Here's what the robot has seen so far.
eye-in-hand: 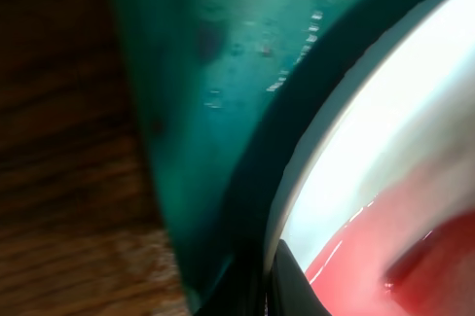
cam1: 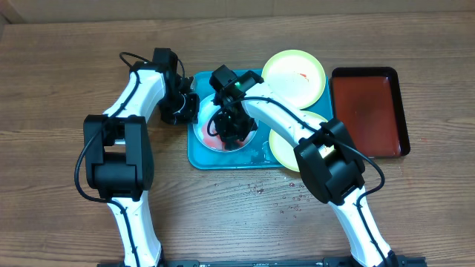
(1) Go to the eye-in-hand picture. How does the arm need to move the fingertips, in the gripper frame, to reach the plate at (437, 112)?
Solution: right 5.5 cm, up 3.7 cm, forward 2.1 cm
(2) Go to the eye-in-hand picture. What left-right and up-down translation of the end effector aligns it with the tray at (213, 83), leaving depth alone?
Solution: left 1.1 cm, up 5.2 cm
